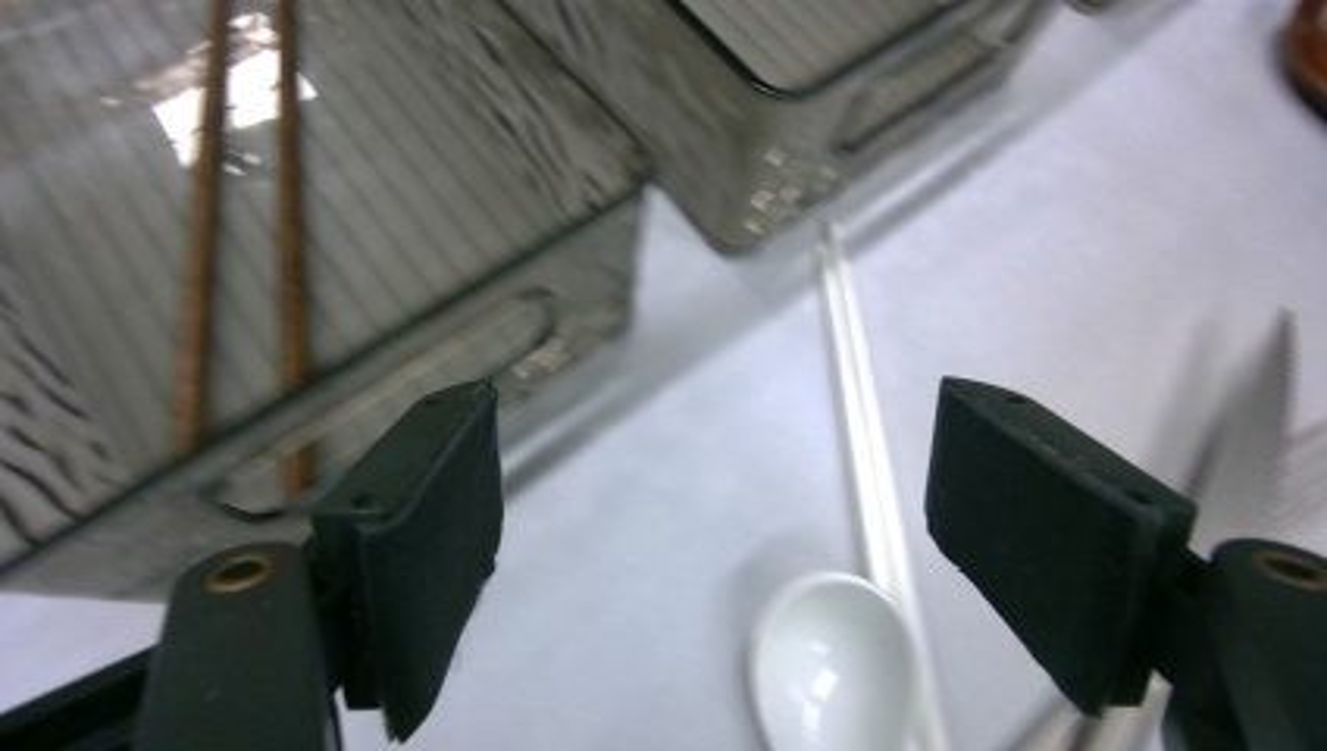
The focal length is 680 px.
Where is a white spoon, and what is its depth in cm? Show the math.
Pixel: (830, 664)
Endpoints: (749, 661), (915, 661)
Apparent span = 915 - 749 = 166 px
Physical span ≈ 4.6 cm
Distance = focal length × physical span / apparent span = 680 × 4.6 / 166 = 18.8 cm
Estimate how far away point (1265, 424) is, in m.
0.203
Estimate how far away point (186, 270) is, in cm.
21.4
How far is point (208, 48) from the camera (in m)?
0.246
